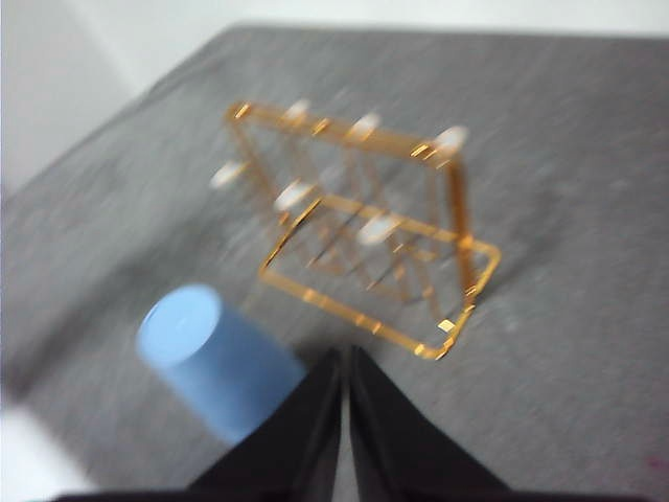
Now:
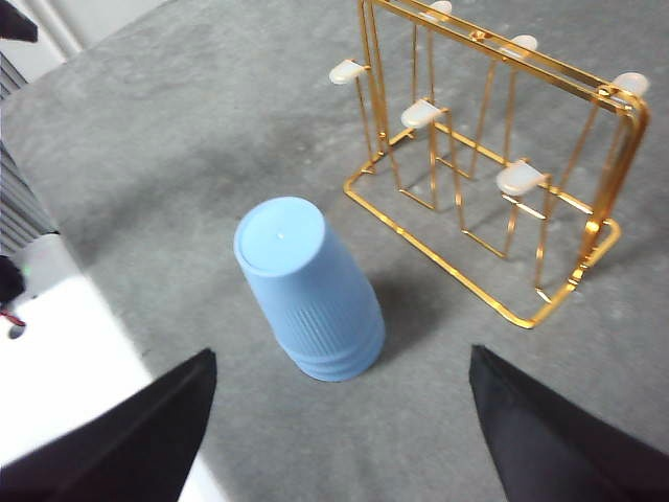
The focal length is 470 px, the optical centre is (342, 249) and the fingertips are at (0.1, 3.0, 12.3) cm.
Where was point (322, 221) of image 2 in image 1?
[218, 301]
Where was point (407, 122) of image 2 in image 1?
[282, 206]
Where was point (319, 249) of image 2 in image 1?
[217, 326]
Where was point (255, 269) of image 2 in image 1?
[162, 358]
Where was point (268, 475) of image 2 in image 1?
out of view
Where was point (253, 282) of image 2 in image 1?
[164, 371]
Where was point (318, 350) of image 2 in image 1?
[244, 426]
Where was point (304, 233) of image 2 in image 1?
[202, 315]
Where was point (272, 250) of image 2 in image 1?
[175, 338]
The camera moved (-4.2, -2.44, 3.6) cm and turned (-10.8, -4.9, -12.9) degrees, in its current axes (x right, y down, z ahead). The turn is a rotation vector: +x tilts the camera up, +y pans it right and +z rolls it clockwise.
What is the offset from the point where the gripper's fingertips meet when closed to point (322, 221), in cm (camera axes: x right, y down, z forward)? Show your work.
Same point in image 1: (218, 301)
Lens distortion: small
With the camera's turn undone = (218, 301) rotated by (10.8, 4.9, 12.9) degrees = (261, 189)
Disparity in x = 261 − 322 = -61 px
Pixels from centre = 261 − 342 = -81 px
Depth = (focal length × move right − pixels from centre × move ahead) ÷ disparity = (470 × (-4.2) − (-81) × 3.6) ÷ (-61) = (-1974 − (-291.6)) ÷ (-61) = -1682.4 ÷ (-61) = 27.6 cm
Right of the camera = (x − centre x) × depth ÷ focal length = (322 − 342) × 27.6 ÷ 470 = -1.2 cm
Down from the camera = (y − centre y) × depth ÷ focal length = (221 − 249) × 27.6 ÷ 470 = -1.6 cm
From the fingertips = (right, down, depth) − fingertips = (-1.2, -1.6, 27.6) − (0.1, 3.0, 12.3) = (-1.3, -4.6, 15.3) cm
Would the fingertips close on that exact spot? no
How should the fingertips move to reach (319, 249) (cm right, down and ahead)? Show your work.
Same point in image 1: (217, 326)
Lens distortion: small
With the camera's turn undone = (217, 326) rotated by (10.8, 4.9, 12.9) degrees = (256, 212)
Disparity in x = 256 − 319 = -63 px
Pixels from centre = 256 − 342 = -86 px
Depth = (focal length × move right − pixels from centre × move ahead) ÷ disparity = (470 × (-4.2) − (-86) × 3.6) ÷ (-63) = (-1974 − (-309.6)) ÷ (-63) = -1664.4 ÷ (-63) = 26.4 cm
Right of the camera = (x − centre x) × depth ÷ focal length = (319 − 342) × 26.4 ÷ 470 = -1.3 cm
Down from the camera = (y − centre y) × depth ÷ focal length = (249 − 249) × 26.4 ÷ 470 = 0.0 cm
From the fingertips = (right, down, depth) − fingertips = (-1.3, 0.0, 26.4) − (0.1, 3.0, 12.3) = (-1.4, -3.0, 14.1) cm
Would the fingertips close on that exact spot? no
